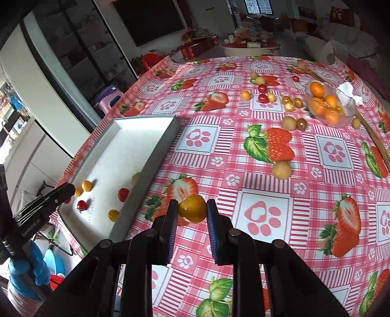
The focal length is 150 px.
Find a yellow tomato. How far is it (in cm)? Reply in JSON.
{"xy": [192, 209], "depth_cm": 11.0}
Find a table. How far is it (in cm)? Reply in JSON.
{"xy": [268, 210], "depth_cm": 16.2}
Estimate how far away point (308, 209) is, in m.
0.140
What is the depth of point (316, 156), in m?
0.172
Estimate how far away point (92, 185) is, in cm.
28.5
